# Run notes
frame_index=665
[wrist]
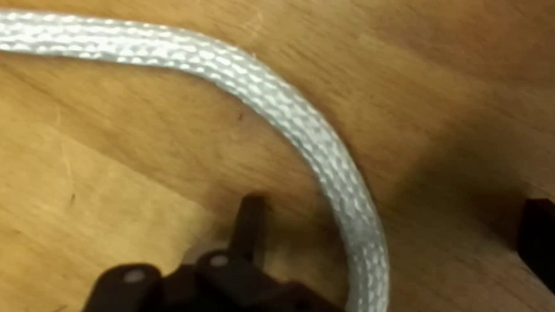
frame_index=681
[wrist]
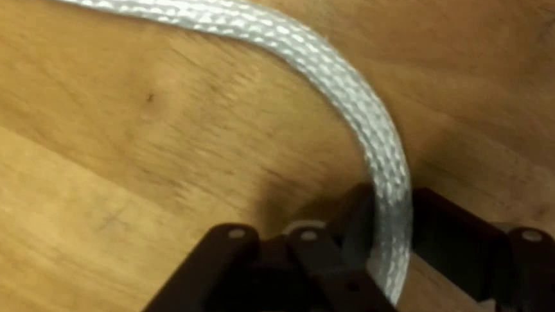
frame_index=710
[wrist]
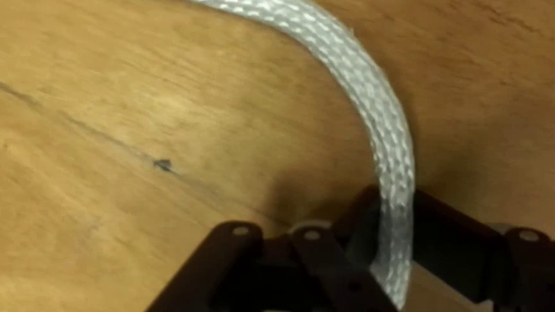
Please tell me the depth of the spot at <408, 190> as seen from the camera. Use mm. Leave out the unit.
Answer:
151
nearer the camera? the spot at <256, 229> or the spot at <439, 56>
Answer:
spot at <256, 229>
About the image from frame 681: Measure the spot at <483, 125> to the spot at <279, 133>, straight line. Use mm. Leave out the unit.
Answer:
70
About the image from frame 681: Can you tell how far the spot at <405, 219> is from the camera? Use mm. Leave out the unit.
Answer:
159
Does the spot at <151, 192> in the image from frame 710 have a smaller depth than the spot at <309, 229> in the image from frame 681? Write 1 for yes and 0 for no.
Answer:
0
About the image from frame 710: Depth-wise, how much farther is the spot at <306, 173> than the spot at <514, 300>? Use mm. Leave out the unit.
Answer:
70
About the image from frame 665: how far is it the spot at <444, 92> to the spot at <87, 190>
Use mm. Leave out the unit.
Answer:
124
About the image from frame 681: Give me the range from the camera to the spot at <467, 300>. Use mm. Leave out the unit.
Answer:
169
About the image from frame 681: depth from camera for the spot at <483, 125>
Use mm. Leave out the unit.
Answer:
158
